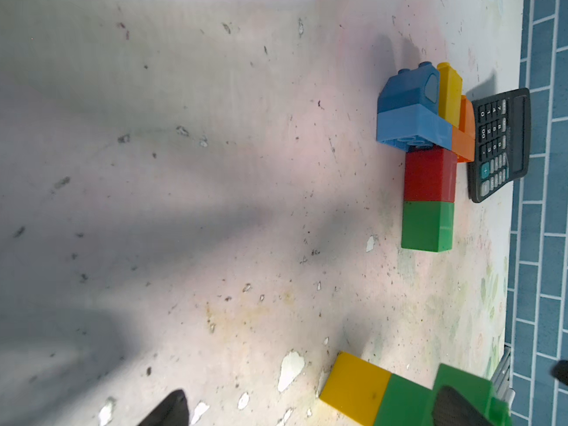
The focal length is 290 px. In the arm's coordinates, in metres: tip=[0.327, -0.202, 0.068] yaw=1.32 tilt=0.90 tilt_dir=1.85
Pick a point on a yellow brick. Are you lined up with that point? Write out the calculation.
Yellow brick: at (357, 382)
Going straight down, the gripper lands at: (221, 340)
Error right in the image ≈ 0.078 m
Error up in the image ≈ -0.044 m
Image right, in the arm's axes = (cos(yaw), sin(yaw)) = (cos(1.32), sin(1.32)) = (0.248, 0.969)
Image up, in the arm's axes = (-sin(yaw), cos(yaw)) = (-0.969, 0.248)
Move = error right × image right + error up × image up = 0.078 × (0.248, 0.969) + (-0.044) × (-0.969, 0.248) = (0.062, 0.065) m
Target = tip + move = (0.327, -0.202) + (0.062, 0.065) = (0.389, -0.137) m
Distance to move = √(0.062² + 0.065²) = 0.090 m
Lined up (within 0.02 m)? 0.090 ≥ 0.02, so no
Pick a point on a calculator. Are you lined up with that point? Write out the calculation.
Calculator: at (502, 111)
Going straight down, the gripper lands at: (221, 340)
Error right in the image ≈ 0.396 m
Error up in the image ≈ 0.173 m
Image right, in the arm's axes = (cos(yaw), sin(yaw)) = (cos(1.32), sin(1.32)) = (0.248, 0.969)
Image up, in the arm's axes = (-sin(yaw), cos(yaw)) = (-0.969, 0.248)
Move = error right × image right + error up × image up = 0.396 × (0.248, 0.969) + 0.173 × (-0.969, 0.248) = (-0.069, 0.427) m
Target = tip + move = (0.327, -0.202) + (-0.069, 0.427) = (0.258, 0.225) m
Distance to move = √((-0.069)² + 0.427²) = 0.433 m
Lined up (within 0.02 m)? 0.433 ≥ 0.02, so no
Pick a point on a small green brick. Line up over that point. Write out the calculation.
Small green brick: at (427, 216)
Going straight down, the gripper lands at: (221, 340)
Error right in the image ≈ 0.170 m
Error up in the image ≈ 0.048 m
Image right, in the arm's axes = (cos(yaw), sin(yaw)) = (cos(1.32), sin(1.32)) = (0.248, 0.969)
Image up, in the arm's axes = (-sin(yaw), cos(yaw)) = (-0.969, 0.248)
Move = error right × image right + error up × image up = 0.170 × (0.248, 0.969) + 0.048 × (-0.969, 0.248) = (-0.004, 0.177) m
Target = tip + move = (0.327, -0.202) + (-0.004, 0.177) = (0.323, -0.025) m
Distance to move = √((-0.004)² + 0.177²) = 0.177 m
Already lined up (within 0.02 m)? 0.177 ≥ 0.02, so no
